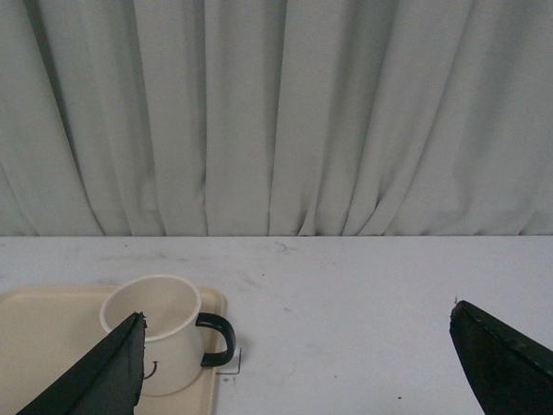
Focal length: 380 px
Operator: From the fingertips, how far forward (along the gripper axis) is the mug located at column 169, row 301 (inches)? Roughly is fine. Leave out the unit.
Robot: 10
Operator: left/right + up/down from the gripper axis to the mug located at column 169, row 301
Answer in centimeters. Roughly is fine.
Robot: 10 to the left and 21 down
